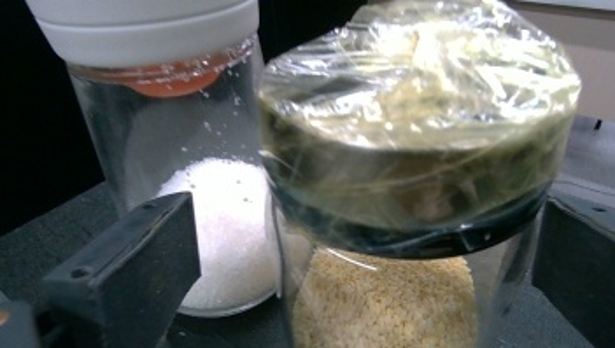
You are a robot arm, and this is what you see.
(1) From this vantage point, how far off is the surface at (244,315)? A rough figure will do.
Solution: 6 in
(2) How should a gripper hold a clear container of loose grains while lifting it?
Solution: Gently, and keep it upright
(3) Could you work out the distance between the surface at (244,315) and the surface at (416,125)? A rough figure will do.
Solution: 5 in
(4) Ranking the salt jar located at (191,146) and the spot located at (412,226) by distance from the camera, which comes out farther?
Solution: the salt jar
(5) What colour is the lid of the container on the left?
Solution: The lid is white.
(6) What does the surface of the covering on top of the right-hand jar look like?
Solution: It is shiny, clear and wrinkled.
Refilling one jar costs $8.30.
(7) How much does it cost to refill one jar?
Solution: $8.30
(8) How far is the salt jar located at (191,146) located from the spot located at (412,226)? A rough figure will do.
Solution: 3 in
